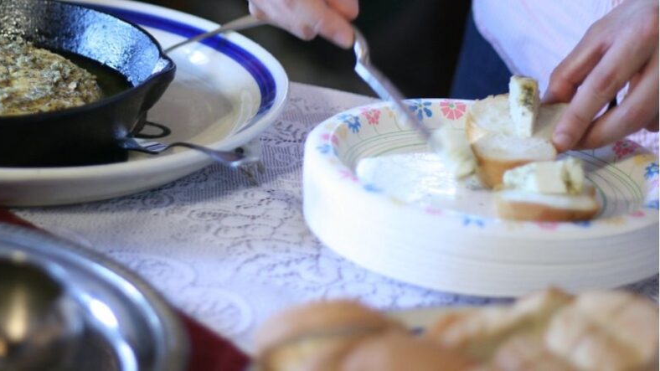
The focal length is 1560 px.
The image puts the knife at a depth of 1032 mm.
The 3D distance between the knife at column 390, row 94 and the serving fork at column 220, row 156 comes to 120 mm.
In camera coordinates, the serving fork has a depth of 1030 mm.
